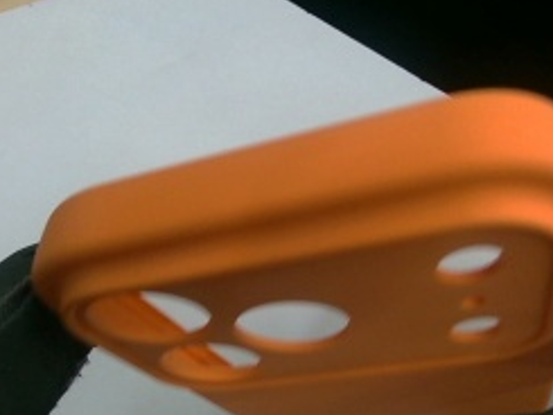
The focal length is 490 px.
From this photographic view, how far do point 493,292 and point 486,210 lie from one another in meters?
0.02

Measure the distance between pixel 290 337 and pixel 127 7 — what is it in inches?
11.42

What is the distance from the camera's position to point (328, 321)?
25.1 cm

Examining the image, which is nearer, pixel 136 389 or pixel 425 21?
pixel 136 389

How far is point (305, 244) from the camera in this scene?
0.199 ft

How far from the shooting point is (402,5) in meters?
0.76

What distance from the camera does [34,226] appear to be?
24.0 centimetres

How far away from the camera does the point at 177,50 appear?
367 mm

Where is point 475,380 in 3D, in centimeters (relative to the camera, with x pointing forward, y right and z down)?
(9.9, 4.1, 3.6)

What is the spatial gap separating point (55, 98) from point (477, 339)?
0.946 feet

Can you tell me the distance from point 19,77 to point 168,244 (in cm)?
29.0

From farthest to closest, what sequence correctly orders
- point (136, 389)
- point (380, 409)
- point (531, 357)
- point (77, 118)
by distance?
point (77, 118)
point (136, 389)
point (380, 409)
point (531, 357)

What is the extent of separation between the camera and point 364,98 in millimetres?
396

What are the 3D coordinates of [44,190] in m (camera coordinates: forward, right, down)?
(0.255, -0.120, -0.009)

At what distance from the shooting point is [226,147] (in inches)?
12.42

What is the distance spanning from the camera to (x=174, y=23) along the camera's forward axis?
15.26 inches

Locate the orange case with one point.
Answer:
(344,296)

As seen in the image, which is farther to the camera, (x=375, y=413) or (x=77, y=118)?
(x=77, y=118)
